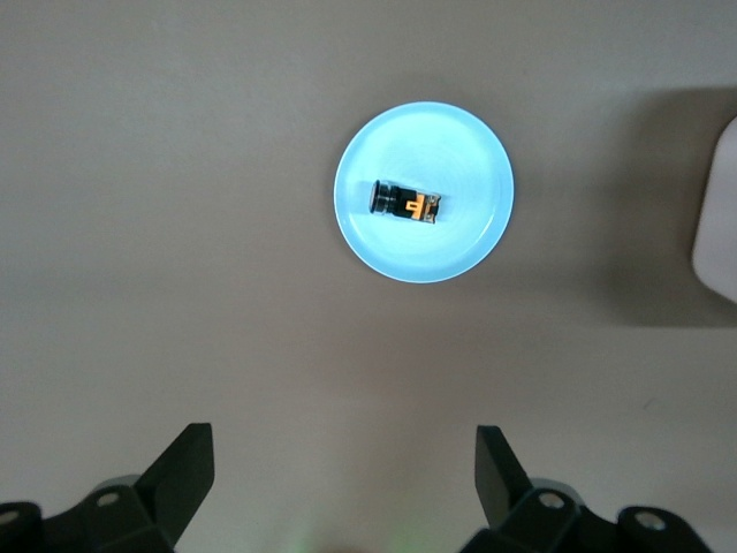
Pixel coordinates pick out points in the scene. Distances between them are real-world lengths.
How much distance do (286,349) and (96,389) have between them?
256mm

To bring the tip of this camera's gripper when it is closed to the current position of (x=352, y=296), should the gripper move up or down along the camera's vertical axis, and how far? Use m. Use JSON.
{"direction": "up", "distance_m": 0.045}

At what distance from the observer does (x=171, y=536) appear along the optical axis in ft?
0.390

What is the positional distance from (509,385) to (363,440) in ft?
0.653

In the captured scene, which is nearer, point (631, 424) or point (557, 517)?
point (557, 517)

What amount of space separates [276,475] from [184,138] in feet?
1.433

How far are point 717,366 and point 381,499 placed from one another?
454 millimetres

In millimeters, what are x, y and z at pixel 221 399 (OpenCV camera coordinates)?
(-191, 149, 565)

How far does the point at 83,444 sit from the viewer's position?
591 mm

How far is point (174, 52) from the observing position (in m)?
0.444

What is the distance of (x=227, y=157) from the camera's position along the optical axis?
18.63 inches

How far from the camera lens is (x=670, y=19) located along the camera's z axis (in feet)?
1.392

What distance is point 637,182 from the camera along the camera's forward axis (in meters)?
0.471

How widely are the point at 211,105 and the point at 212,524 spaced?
557 millimetres

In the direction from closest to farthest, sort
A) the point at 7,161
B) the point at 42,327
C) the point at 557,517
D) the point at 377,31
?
1. the point at 557,517
2. the point at 377,31
3. the point at 7,161
4. the point at 42,327

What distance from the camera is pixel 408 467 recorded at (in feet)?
1.930

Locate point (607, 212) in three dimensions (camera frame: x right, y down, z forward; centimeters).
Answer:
(25.5, -7.5, 48.1)

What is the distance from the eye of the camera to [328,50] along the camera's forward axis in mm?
440

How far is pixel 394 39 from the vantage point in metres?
0.436

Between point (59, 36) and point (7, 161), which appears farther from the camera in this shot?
point (7, 161)

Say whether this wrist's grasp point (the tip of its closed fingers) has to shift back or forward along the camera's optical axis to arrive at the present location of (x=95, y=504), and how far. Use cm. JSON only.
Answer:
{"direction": "back", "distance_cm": 6.1}

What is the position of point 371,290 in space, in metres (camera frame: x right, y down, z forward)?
(-0.001, 0.011, 0.515)

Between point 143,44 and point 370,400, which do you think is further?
point 370,400

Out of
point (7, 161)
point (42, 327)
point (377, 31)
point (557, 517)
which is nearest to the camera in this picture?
point (557, 517)

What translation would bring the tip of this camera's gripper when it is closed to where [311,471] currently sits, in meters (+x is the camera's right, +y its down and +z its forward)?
(-0.071, 0.192, 0.430)

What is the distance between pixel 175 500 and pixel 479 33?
0.461 meters

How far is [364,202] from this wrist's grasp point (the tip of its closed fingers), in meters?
0.348
